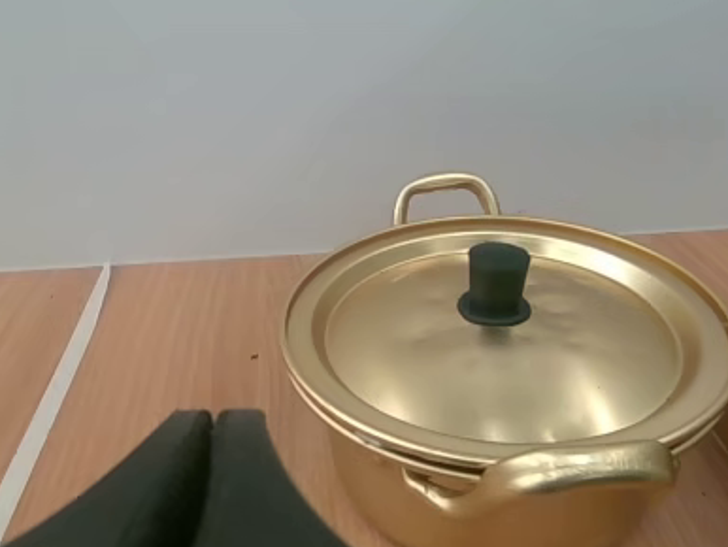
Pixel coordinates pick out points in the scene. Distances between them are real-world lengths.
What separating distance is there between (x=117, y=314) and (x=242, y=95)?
0.514 ft

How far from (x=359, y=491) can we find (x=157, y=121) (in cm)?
28.1

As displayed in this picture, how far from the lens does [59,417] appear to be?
14.20 inches

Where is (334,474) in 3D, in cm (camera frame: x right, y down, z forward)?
(-1.3, 8.9, 32.5)

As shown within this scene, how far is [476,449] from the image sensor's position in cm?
23.0

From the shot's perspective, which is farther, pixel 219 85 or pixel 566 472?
pixel 219 85

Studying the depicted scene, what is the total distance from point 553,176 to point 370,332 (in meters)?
0.248

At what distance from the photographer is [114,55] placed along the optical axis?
0.434 meters

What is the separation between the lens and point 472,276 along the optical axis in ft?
0.940

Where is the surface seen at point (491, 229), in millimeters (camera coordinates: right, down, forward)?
(61, -21, 362)

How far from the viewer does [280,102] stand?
45.7cm

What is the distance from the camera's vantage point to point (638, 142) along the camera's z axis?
19.17 inches

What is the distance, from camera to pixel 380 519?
281 mm

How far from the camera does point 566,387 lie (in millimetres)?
258

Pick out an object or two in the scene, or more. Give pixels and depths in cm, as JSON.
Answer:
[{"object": "black knob", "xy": [496, 287], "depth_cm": 28.0}]

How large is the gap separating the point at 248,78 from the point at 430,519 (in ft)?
0.975

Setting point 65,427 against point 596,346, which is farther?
point 65,427

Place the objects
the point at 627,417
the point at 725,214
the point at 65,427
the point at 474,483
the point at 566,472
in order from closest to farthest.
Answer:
1. the point at 566,472
2. the point at 474,483
3. the point at 627,417
4. the point at 65,427
5. the point at 725,214
